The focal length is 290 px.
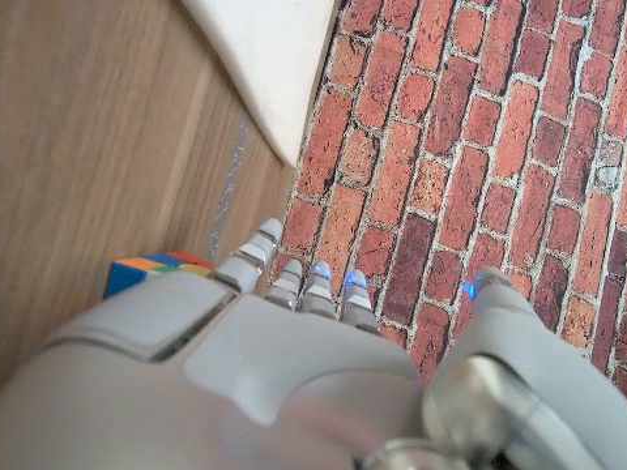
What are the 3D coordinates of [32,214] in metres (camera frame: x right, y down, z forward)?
(-0.098, -0.006, 0.117)

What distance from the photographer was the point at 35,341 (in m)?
0.131

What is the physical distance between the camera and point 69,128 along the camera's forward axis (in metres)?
0.122

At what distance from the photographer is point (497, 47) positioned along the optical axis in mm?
534

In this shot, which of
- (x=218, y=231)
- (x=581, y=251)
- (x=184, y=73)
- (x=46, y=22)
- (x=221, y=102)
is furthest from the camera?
(x=581, y=251)

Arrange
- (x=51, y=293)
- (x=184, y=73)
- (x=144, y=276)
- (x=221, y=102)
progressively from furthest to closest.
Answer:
(x=221, y=102) > (x=184, y=73) > (x=144, y=276) > (x=51, y=293)

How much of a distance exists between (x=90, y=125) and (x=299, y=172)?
0.418 meters

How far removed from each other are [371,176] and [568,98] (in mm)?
420

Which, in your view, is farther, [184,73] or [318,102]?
[318,102]

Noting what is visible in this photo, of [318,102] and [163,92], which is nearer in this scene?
[163,92]

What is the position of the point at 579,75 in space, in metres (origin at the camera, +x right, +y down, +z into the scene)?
(0.527, -0.294, 0.522)

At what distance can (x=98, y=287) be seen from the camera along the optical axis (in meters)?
0.154

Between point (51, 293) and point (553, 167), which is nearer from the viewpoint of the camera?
point (51, 293)

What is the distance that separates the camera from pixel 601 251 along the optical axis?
0.494m

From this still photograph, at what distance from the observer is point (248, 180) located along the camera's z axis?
0.318 m

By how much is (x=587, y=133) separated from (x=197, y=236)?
708mm

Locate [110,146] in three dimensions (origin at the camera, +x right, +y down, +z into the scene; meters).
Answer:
(-0.088, -0.035, 0.142)

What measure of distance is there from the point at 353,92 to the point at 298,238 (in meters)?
0.272

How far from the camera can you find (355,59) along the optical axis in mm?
549

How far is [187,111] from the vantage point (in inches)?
7.41

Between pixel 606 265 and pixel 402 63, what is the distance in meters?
0.534

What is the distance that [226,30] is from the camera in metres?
0.182
